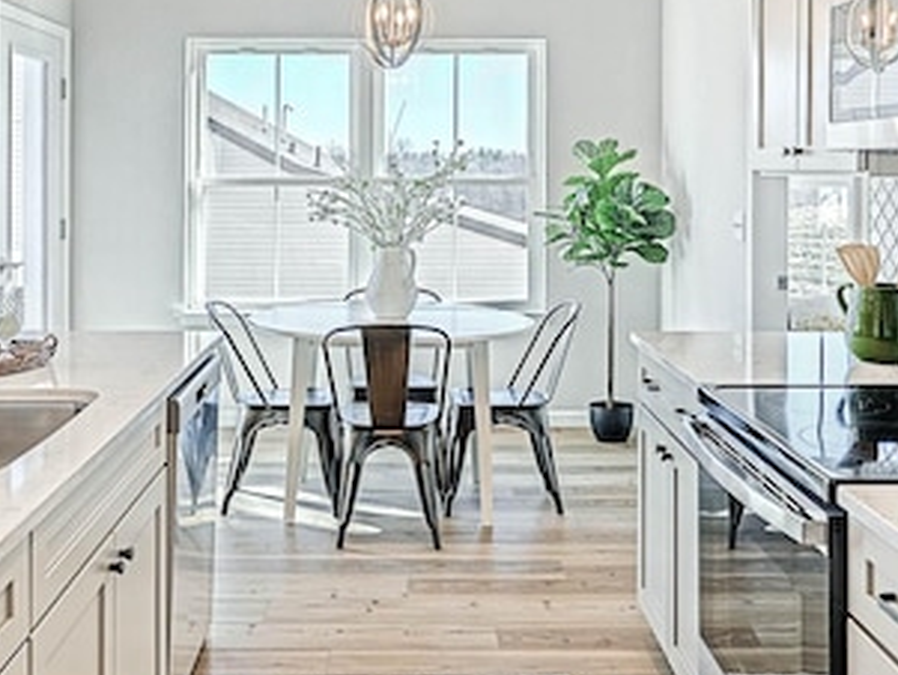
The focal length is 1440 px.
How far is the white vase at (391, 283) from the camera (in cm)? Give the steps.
Endpoints: (391, 245), (391, 321)
Actual size ~ 30.7 cm
Size in pixels = 321 - 245 = 76 px
Depth = focal length * actual size / size in pixels = 1440 * 30.7 / 76 = 581.7 cm
